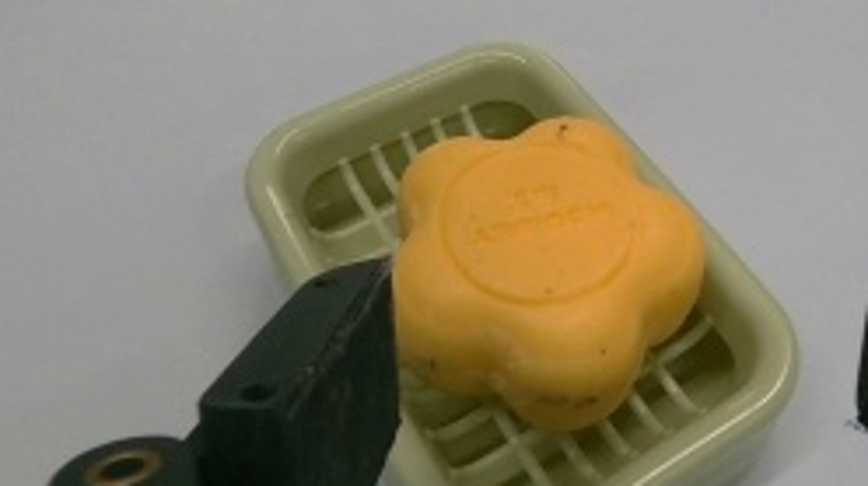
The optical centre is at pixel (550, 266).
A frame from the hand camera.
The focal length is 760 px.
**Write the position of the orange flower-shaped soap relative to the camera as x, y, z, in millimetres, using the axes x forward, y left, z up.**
(139, 0, 0)

